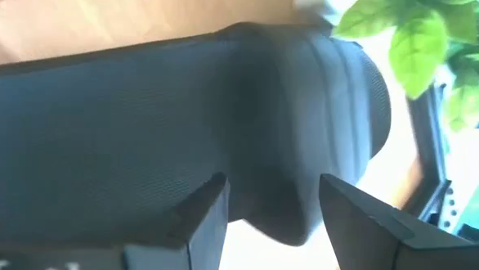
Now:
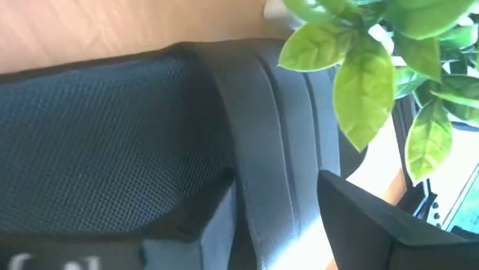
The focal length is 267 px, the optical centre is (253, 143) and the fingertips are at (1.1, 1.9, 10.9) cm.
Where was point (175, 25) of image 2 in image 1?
[218, 16]
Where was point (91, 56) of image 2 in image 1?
[149, 43]
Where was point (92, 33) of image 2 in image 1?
[150, 23]
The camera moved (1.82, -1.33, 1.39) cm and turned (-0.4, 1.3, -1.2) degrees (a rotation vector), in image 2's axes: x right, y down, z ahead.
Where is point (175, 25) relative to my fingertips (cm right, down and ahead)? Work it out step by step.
Same point in image 1: (218, 16)
Lens distortion: small
Without the rotation = (218, 16) rotated by (0.4, -1.3, 1.2) degrees = (214, 13)
Disparity in x = 214 - 175 = 39 px
Pixels from centre = 214 - 253 = -39 px
Depth = (focal length * move right - pixels from centre * move ahead) / disparity = (267 * 1.82 - (-39) * 1.39) / 39 = (485.94 - (-54.21)) / 39 = 540.15 / 39 = 13.8 cm
Right of the camera = (x - centre x) * depth / focal length = (175 - 253) * 13.8 / 267 = -4.0 cm
Down from the camera = (y - centre y) * depth / focal length = (25 - 143) * 13.8 / 267 = -6.1 cm
From the fingertips = (right, down, depth) - fingertips = (-4.0, -6.1, 13.8) - (1.1, 1.9, 10.9) = (-5.1, -8.0, 2.9) cm
Between the fingers? no
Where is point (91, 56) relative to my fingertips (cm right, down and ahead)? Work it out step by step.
Same point in image 1: (149, 43)
Lens distortion: small
Without the rotation = (149, 43) rotated by (0.4, -1.3, 1.2) degrees = (144, 38)
Disparity in x = 144 - 91 = 53 px
Pixels from centre = 144 - 253 = -109 px
Depth = (focal length * move right - pixels from centre * move ahead) / disparity = (267 * 1.82 - (-109) * 1.39) / 53 = (485.94 - (-151.51)) / 53 = 637.45 / 53 = 12.0 cm
Right of the camera = (x - centre x) * depth / focal length = (91 - 253) * 12.0 / 267 = -7.3 cm
Down from the camera = (y - centre y) * depth / focal length = (56 - 143) * 12.0 / 267 = -3.9 cm
From the fingertips = (right, down, depth) - fingertips = (-7.3, -3.9, 12.0) - (1.1, 1.9, 10.9) = (-8.4, -5.8, 1.1) cm
Between the fingers? no
